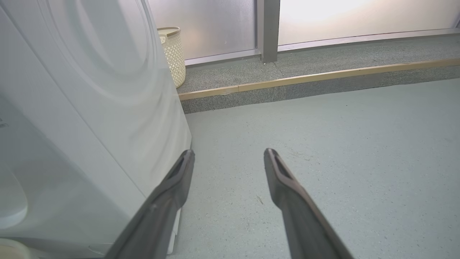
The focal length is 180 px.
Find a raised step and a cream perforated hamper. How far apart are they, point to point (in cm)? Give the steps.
Raised step: pixel (305, 77), depth: about 89.1 cm
Cream perforated hamper: pixel (172, 54), depth: about 79.1 cm
Difference across the image: about 64.7 cm
Depth difference = 89.1 - 79.1 = 10.0 cm
Straight-line distance = sqrt(difference across the image^2 + depth difference^2) = sqrt(64.7^2 + 10.0^2) = 65.5 cm
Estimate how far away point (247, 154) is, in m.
0.693
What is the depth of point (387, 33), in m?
1.092
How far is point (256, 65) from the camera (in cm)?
101.8
